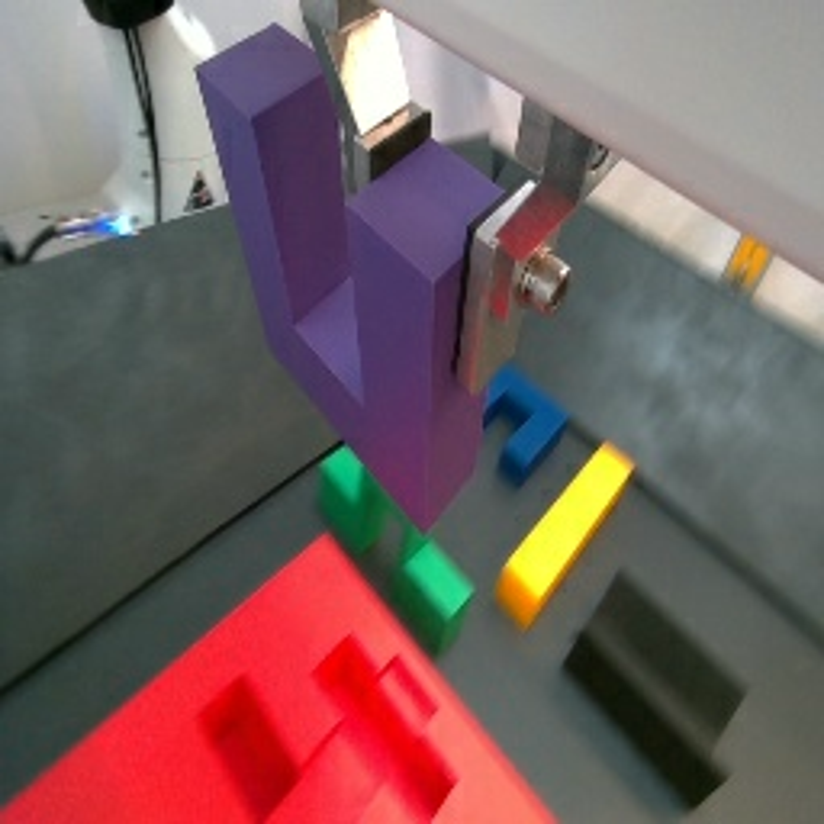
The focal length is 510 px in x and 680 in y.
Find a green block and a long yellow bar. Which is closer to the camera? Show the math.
Green block: pixel (432, 597), depth: about 40.4 cm
Long yellow bar: pixel (555, 545), depth: about 46.7 cm
Compare the depths: 40.4 < 46.7
Answer: green block
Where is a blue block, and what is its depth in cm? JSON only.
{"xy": [539, 423], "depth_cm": 57.9}
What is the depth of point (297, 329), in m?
0.19
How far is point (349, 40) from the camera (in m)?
0.12
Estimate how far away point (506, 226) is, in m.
0.11
